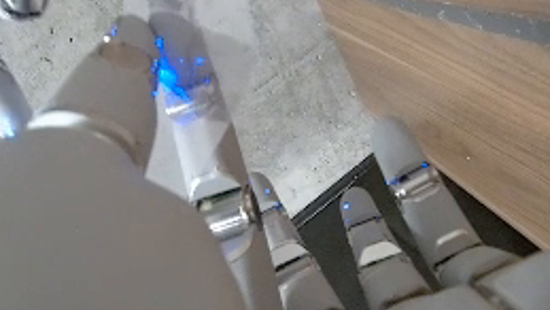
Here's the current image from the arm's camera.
The estimated depth of point (287, 183) from the camera is 892 millimeters.
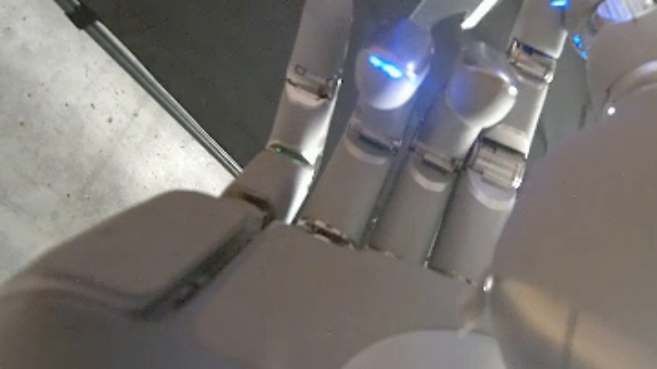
The estimated depth of point (336, 174) from the camera is 113 millimeters.
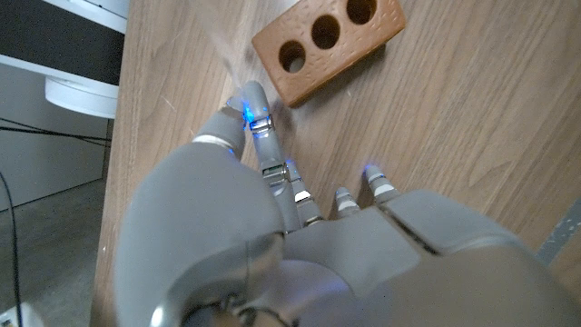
The estimated depth of point (525, 139) from the camera is 181 millimeters.
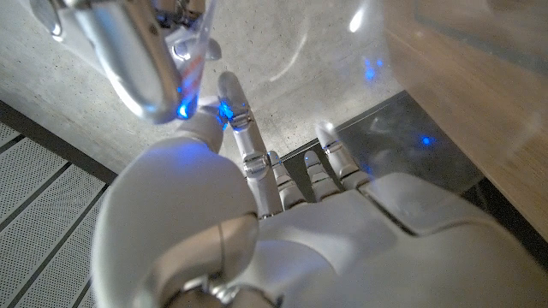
The estimated depth of point (72, 68) from the camera is 778 millimeters.
